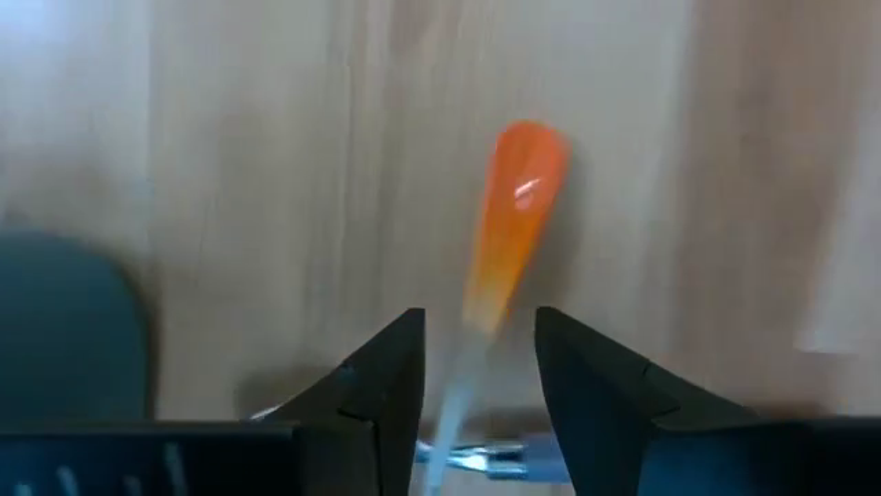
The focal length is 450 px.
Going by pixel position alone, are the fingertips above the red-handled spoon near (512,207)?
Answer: no
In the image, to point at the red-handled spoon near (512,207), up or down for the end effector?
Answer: up
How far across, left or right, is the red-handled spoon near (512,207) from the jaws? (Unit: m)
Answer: right by 0.007 metres
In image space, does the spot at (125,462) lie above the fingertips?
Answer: no
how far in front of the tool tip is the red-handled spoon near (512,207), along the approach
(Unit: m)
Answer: approximately 0.011 metres
